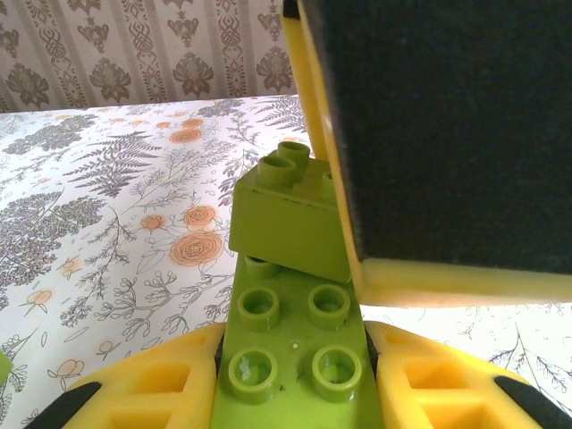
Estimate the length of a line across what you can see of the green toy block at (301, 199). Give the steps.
Physical size: about 3.0 cm
Edges: (283, 266), (313, 159)
Apparent size = sqrt((313 - 283)^2 + (266 - 159)^2) = 111 px
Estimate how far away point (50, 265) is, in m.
0.253
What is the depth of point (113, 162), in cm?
38.5
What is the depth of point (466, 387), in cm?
6.2
